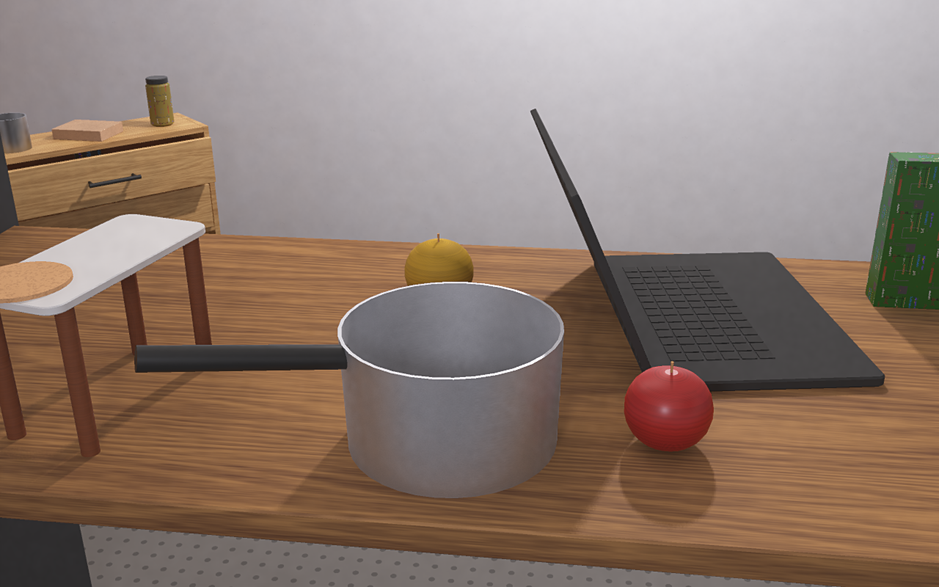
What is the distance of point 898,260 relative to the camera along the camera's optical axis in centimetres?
114.1

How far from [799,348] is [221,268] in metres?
0.739

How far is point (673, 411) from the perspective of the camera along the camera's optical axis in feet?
2.751

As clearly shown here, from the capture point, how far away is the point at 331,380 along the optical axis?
1006mm

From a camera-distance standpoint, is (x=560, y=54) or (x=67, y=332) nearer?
(x=67, y=332)

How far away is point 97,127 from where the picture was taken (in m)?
2.525

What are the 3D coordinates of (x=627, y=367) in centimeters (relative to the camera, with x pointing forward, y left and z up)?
(102.8, -16.8, -7.9)

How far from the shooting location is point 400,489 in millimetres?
824

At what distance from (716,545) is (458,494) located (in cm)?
21.2

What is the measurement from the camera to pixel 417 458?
803mm

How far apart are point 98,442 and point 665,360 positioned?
1.851 ft

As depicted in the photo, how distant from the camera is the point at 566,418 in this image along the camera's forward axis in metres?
0.933

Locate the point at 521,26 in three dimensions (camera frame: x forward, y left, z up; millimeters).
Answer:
(3422, -183, 943)

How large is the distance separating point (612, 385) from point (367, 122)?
2786 mm

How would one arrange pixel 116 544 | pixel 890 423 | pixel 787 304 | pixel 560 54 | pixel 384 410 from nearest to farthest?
pixel 384 410
pixel 890 423
pixel 787 304
pixel 116 544
pixel 560 54

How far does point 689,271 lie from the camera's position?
124.4cm

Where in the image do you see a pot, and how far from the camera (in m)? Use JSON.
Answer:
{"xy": [425, 413], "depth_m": 0.782}

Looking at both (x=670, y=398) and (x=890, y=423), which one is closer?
(x=670, y=398)
